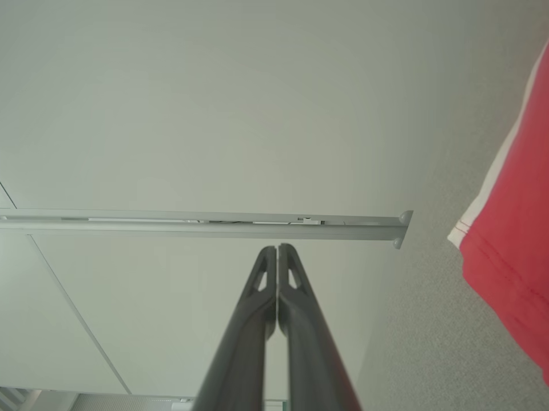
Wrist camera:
For the point at <194, 299> and the point at <277, 133>, whose distance to the camera is larger?
[A] the point at <277, 133> [B] the point at <194, 299>
Answer: [B]
How far would I have to move to get from the point at <194, 299> to the point at <277, 133> in a straight line?
[A] 89.3 centimetres [B] 53.1 centimetres [C] 31.6 centimetres [D] 150.2 centimetres
Answer: [B]
What's the distance from my viewpoint to the point at <139, 43>?
[A] 31.2 centimetres [B] 44.0 centimetres [C] 62.1 centimetres
Answer: [B]
Please give distance of the point at <418, 248> from the point at <480, 175>.
[A] 13.8 centimetres [B] 25.9 centimetres [C] 4.0 centimetres [D] 7.4 centimetres
Answer: [A]
How much deeper does the point at <418, 248> sit in the image than the point at <480, 175>?
[A] 20.3 centimetres [B] 6.2 centimetres [C] 11.2 centimetres
Answer: [C]
